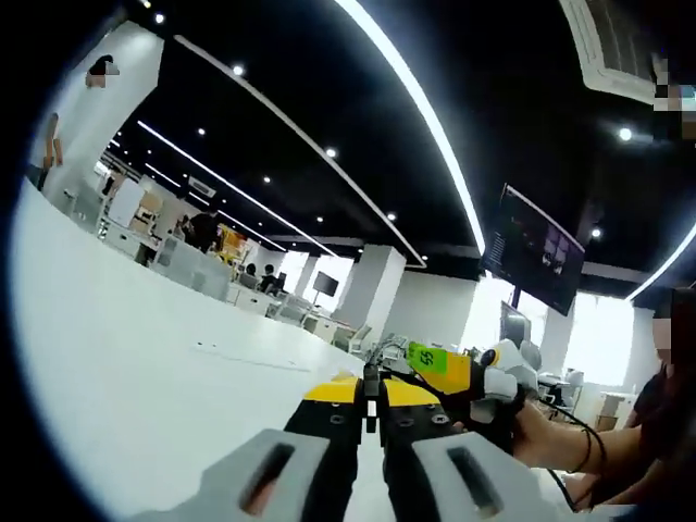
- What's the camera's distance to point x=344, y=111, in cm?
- 219.8 centimeters
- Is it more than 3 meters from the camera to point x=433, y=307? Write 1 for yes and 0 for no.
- 1
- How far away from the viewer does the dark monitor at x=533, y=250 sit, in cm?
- 75.1 centimeters
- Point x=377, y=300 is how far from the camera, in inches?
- 176.3 inches
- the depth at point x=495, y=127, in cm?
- 168.3 centimeters
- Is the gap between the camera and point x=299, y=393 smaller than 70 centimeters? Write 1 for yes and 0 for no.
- 1
